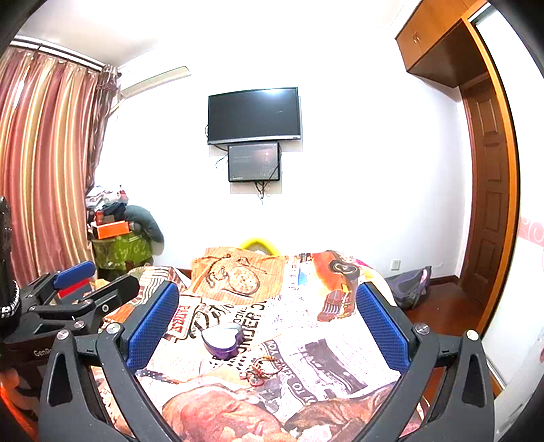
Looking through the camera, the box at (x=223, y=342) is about 42 cm away.
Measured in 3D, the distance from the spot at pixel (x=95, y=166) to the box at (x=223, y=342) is 231 cm.
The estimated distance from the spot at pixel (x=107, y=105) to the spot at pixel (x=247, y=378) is 266 cm.
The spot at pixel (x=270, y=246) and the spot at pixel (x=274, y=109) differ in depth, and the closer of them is the spot at pixel (x=274, y=109).
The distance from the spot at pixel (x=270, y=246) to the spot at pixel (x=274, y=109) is 107 cm.
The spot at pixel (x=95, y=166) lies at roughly 165 cm from the camera.
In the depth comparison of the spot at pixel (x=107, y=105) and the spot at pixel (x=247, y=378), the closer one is the spot at pixel (x=247, y=378).
